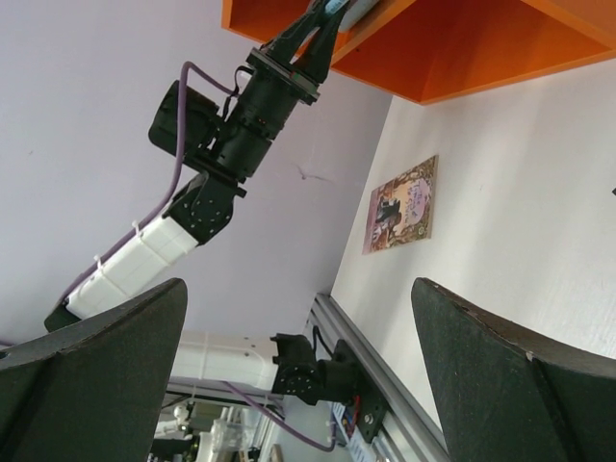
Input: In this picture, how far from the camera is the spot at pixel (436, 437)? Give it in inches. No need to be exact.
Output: ~17 inches
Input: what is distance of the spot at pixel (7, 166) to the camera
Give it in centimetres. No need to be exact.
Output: ~71 centimetres
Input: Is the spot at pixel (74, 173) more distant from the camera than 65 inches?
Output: no
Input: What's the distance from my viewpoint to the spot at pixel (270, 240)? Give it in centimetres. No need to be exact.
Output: ~86 centimetres
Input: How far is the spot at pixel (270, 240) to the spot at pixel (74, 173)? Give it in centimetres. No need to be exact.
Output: ~42 centimetres
